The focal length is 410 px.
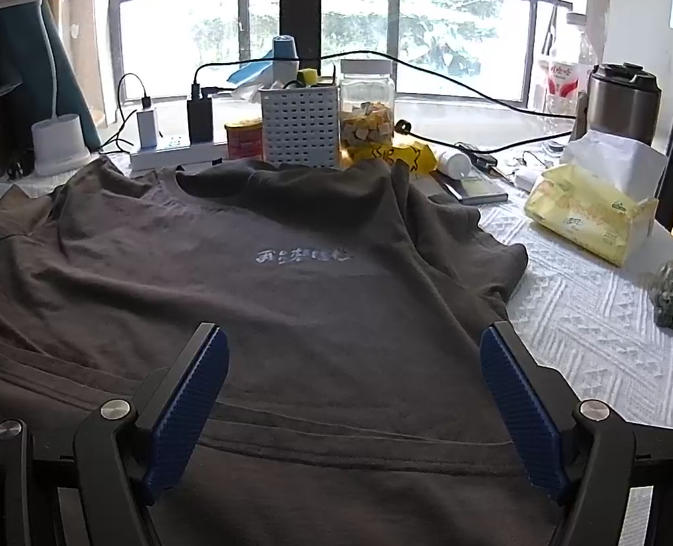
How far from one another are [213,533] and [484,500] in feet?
0.400

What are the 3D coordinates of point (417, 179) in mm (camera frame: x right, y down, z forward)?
(96, -109, 468)

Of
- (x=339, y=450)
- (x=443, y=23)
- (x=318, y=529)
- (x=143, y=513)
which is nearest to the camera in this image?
(x=143, y=513)

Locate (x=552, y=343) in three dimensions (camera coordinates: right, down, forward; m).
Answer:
(0.142, 0.051, 0.245)

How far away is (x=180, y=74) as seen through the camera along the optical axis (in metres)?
1.823

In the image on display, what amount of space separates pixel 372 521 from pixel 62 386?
7.80 inches

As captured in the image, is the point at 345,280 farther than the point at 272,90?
No

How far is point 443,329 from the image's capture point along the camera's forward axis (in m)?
0.253

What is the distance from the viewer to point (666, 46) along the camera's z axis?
1275 mm

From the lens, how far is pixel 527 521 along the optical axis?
14.7cm

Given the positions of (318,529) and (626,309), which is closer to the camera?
(318,529)

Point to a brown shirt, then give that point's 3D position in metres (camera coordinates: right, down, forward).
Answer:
[292,287], at (-0.032, 0.011, 0.301)

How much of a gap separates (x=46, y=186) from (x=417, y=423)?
0.561 meters

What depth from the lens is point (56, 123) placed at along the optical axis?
0.515 m

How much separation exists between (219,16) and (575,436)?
2.119 meters

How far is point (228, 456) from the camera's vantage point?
18.7 centimetres

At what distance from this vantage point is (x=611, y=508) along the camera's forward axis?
0.047 metres

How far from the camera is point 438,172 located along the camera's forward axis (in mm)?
466
